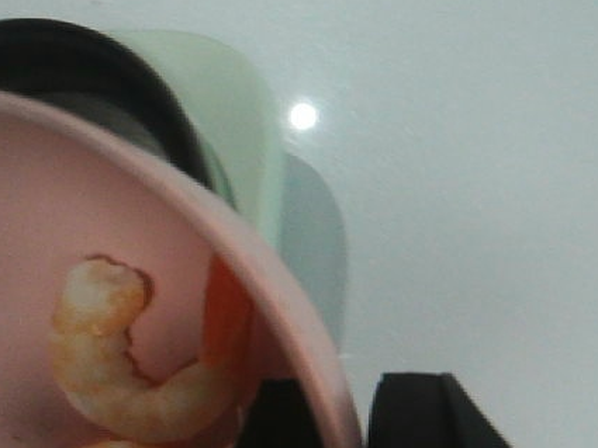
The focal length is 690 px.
<question>Quick sanity check: the spot at (504,75) more than 18 cm out from the camera?
A. No
B. Yes</question>
<answer>B</answer>
<question>Give the depth of the spot at (58,315) relative to the camera.
A. 2 cm
B. 15 cm
C. 8 cm
D. 4 cm</question>
<answer>B</answer>
<question>quick check: the spot at (99,108) or the spot at (287,0) closer to cam?
A. the spot at (287,0)
B. the spot at (99,108)</question>
<answer>B</answer>
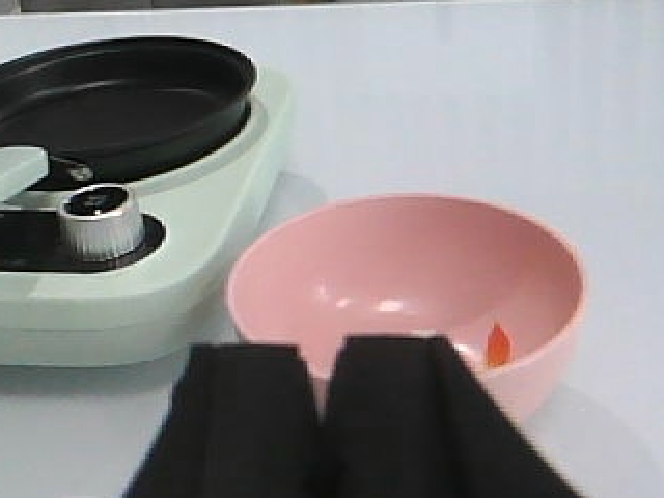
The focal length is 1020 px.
<question>Quick sanity check: the spot at (368,449) more than 6.1 cm out from the camera?
A. Yes
B. No</question>
<answer>A</answer>
<question>Give the depth of the spot at (459,239) relative to the camera.
A. 89 cm
B. 43 cm</question>
<answer>B</answer>
<question>quick check: the spot at (1,310) or the spot at (503,142) closer to cam?
A. the spot at (1,310)
B. the spot at (503,142)</question>
<answer>A</answer>
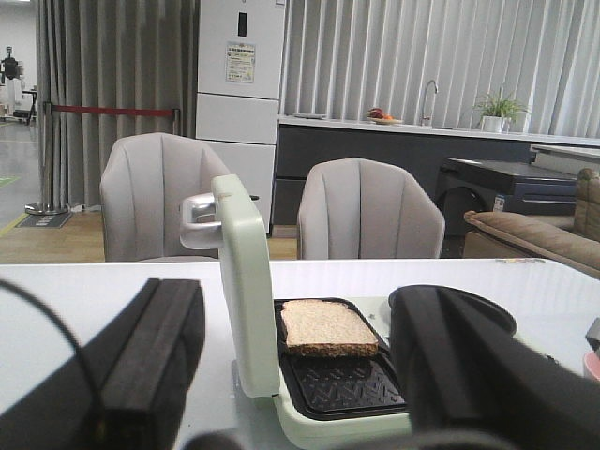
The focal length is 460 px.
<question>Quick sanity check: the spot at (526,341) more than 50 cm out from the camera?
A. No
B. Yes</question>
<answer>B</answer>
<question>Give the depth of the spot at (487,203) relative to the camera.
A. 221 cm
B. 151 cm
C. 70 cm
D. 103 cm</question>
<answer>A</answer>
<question>quick check: the spot at (364,215) or the spot at (34,360) closer to cam?
A. the spot at (34,360)
B. the spot at (364,215)</question>
<answer>A</answer>
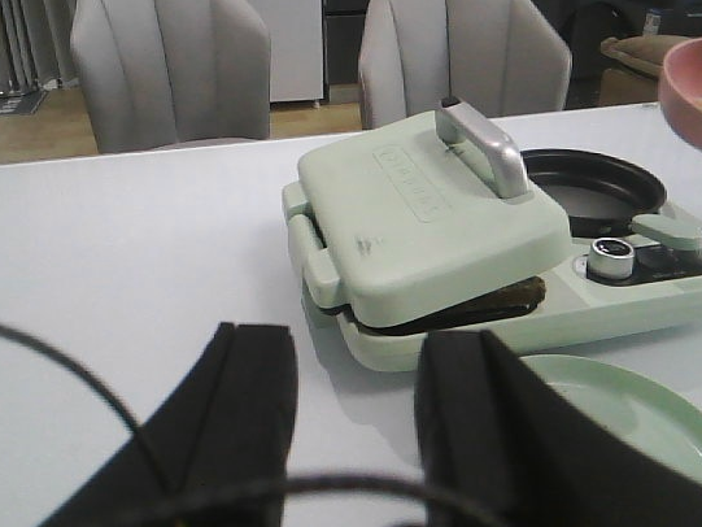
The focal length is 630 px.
<question>Quick sanity check: the spot at (430,345) more than 4.4 cm out from the camera?
A. Yes
B. No</question>
<answer>A</answer>
<question>Give the depth of the spot at (266,348) relative to the camera.
A. 20 cm
B. 10 cm
C. 14 cm</question>
<answer>B</answer>
<question>quick check: the spot at (96,43) or the spot at (447,317) closer to cam?
A. the spot at (96,43)
B. the spot at (447,317)</question>
<answer>B</answer>
